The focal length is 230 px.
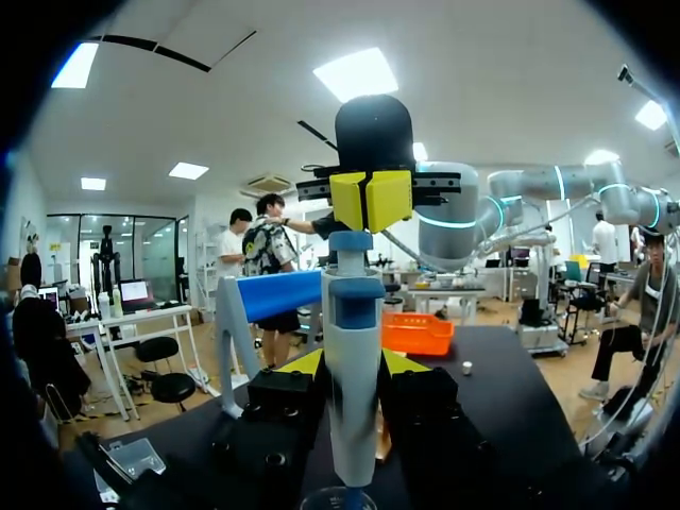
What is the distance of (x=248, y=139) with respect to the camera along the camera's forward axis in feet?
7.720

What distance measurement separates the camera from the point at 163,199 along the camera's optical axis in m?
3.657

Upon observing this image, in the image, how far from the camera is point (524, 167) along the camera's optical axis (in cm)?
293.0

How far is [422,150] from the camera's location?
9.352ft

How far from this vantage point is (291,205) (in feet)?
18.190

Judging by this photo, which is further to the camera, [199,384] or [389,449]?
[199,384]

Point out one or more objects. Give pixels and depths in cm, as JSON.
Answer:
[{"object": "pipette", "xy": [353, 351], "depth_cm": 8.7}]

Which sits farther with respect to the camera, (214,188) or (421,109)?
(214,188)

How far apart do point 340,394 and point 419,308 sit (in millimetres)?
2016

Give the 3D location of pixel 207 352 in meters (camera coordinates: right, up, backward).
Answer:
(-1.781, -1.075, -2.257)

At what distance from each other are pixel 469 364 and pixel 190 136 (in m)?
3.250

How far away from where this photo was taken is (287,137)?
2476 mm

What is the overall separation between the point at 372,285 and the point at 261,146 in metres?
3.231

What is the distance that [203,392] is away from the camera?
136.9 centimetres

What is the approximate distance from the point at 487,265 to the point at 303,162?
419.3 cm

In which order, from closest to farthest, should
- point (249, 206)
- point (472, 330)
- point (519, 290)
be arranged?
1. point (472, 330)
2. point (519, 290)
3. point (249, 206)

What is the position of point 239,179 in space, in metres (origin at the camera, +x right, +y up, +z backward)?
(-2.054, 1.611, -3.595)

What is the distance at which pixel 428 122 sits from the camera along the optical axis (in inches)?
86.91
